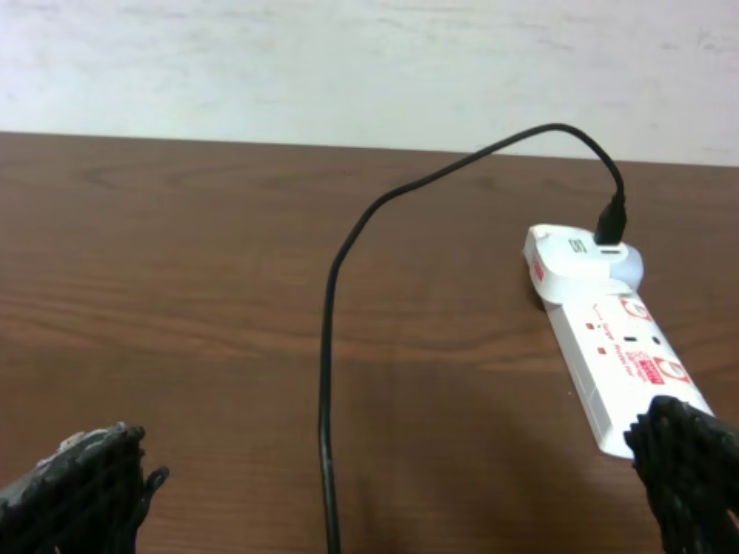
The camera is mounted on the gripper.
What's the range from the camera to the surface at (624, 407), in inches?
About 10.2 in.
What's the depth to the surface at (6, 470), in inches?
About 10.0 in.
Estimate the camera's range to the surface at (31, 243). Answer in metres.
About 0.420 m.
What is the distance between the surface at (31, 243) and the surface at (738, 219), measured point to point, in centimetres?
About 65.1 cm.
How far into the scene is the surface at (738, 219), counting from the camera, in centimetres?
About 48.4 cm.
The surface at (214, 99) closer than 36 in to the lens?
Yes.
